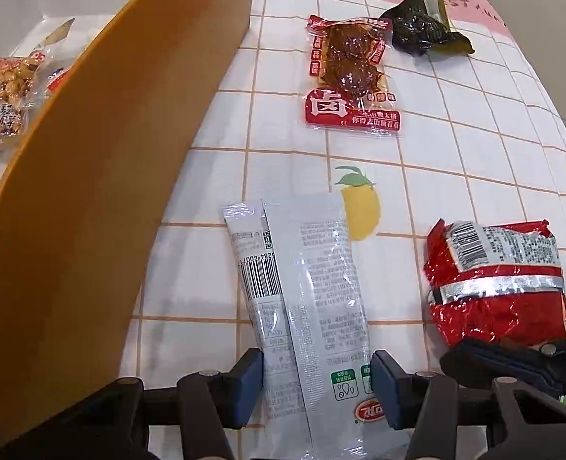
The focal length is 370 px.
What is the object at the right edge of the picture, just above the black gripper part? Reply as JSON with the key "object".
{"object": "red and silver packet"}
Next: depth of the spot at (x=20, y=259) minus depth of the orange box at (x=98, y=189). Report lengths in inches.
-1.4 inches
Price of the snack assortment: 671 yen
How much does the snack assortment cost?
671 yen
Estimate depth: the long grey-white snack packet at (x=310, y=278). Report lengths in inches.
7.0 inches
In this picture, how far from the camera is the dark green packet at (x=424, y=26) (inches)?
10.1 inches
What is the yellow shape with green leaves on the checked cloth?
A printed fruit design
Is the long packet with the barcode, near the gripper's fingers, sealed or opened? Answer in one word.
Sealed
